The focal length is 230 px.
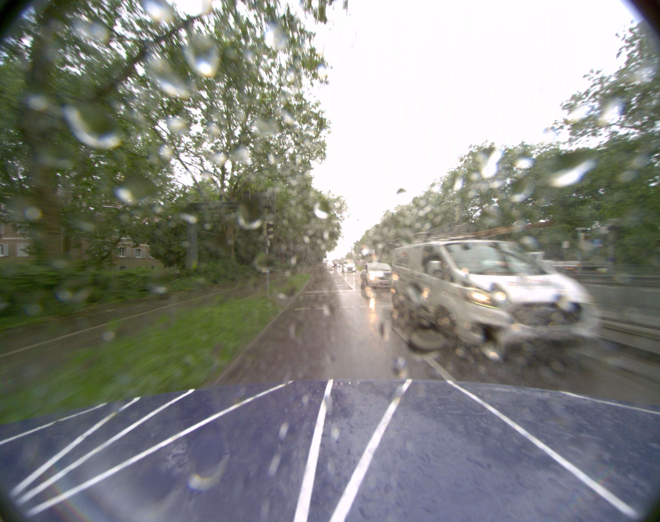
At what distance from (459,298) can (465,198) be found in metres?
41.5

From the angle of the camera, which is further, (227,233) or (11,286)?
(227,233)

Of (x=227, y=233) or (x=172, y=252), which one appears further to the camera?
(x=172, y=252)

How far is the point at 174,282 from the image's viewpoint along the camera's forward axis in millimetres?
11971

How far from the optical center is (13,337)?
15.6 feet

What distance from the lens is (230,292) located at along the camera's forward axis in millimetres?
11671

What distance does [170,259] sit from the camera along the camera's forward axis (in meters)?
28.8

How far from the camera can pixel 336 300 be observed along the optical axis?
32.0 ft

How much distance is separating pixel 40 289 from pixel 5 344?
5.04 feet

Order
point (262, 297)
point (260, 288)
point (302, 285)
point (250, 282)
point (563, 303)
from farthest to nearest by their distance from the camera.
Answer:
point (250, 282) > point (302, 285) > point (260, 288) > point (262, 297) > point (563, 303)

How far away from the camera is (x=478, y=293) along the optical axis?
342cm

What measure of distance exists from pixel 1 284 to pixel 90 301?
2076 mm

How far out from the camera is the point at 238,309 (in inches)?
259

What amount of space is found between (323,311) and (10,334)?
702 centimetres

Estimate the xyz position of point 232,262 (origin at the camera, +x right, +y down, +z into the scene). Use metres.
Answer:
(-6.80, -0.05, 15.90)

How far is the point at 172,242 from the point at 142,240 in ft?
13.4

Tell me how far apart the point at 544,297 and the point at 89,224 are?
3070 centimetres

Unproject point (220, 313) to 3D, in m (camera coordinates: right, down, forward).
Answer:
(-2.88, 1.29, 6.03)

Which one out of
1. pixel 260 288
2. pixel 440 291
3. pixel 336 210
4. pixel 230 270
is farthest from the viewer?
pixel 336 210

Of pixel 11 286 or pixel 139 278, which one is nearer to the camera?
pixel 11 286

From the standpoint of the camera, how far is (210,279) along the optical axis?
13353mm

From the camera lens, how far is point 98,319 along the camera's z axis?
247 inches

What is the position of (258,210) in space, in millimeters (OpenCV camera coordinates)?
(-4113, -2973, 13093)
